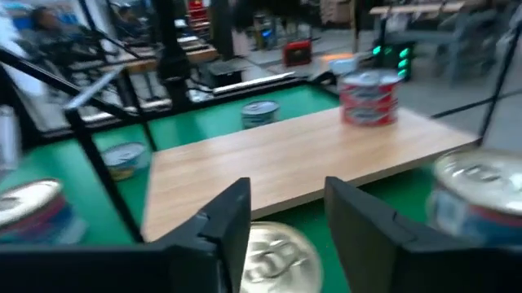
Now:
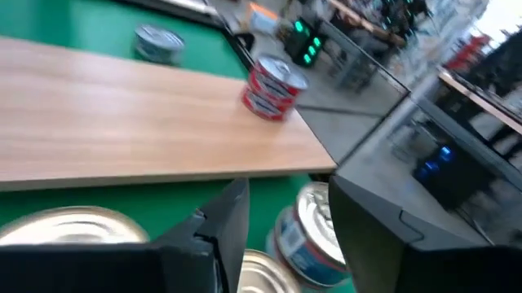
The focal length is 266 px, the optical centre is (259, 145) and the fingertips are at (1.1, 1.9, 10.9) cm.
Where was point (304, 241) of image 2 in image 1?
[466, 207]
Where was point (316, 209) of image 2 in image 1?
[464, 175]
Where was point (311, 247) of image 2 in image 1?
[478, 210]
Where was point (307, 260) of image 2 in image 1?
[481, 226]
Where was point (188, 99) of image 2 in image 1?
[297, 137]
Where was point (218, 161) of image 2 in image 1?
[342, 173]
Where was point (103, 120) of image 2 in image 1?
[239, 174]
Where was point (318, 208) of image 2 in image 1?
[466, 174]
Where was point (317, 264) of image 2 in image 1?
[496, 226]
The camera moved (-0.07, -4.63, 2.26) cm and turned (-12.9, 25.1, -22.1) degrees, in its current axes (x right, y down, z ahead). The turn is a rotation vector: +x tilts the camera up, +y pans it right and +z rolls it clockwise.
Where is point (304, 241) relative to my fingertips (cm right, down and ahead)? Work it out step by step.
Same point in image 1: (466, 207)
Lens distortion: small
Corrected for the turn = (466, 207) rotated by (12.9, -25.1, 22.1) degrees = (298, 179)
Parallax in y = 179 - 241 = -62 px
Pixels from centre = 179 - 145 = 34 px
Depth = (focal length × move down - pixels from centre × move ahead) / parallax = (266 × (-4.63) - 34 × 2.26) / (-62) = (-1231.58 - 76.84) / (-62) = -1308.42 / (-62) = 21.1 cm
Right of the camera = (x - centre x) × depth / focal length = (304 - 259) × 21.1 / 266 = 3.6 cm
Down from the camera = (y - centre y) × depth / focal length = (241 - 145) × 21.1 / 266 = 7.6 cm
Offset = (right, down, depth) - fingertips = (3.6, 7.6, 21.1) - (1.1, 1.9, 10.9) = (2.5, 5.7, 10.2) cm
Between the fingers? no
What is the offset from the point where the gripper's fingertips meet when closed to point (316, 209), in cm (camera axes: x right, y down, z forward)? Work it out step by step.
Same point in image 1: (464, 175)
Lens distortion: small
Corrected for the turn = (464, 175) rotated by (12.9, -25.1, 22.1) degrees = (308, 156)
Parallax in y = 156 - 209 = -53 px
Pixels from centre = 156 - 145 = 11 px
Depth = (focal length × move down - pixels from centre × move ahead) / parallax = (266 × (-4.63) - 11 × 2.26) / (-53) = (-1231.58 - 24.86) / (-53) = -1256.44 / (-53) = 23.7 cm
Right of the camera = (x - centre x) × depth / focal length = (316 - 259) × 23.7 / 266 = 5.1 cm
Down from the camera = (y - centre y) × depth / focal length = (209 - 145) × 23.7 / 266 = 5.7 cm
Offset = (right, down, depth) - fingertips = (5.1, 5.7, 23.7) - (1.1, 1.9, 10.9) = (4.0, 3.8, 12.8) cm
Between the fingers? no
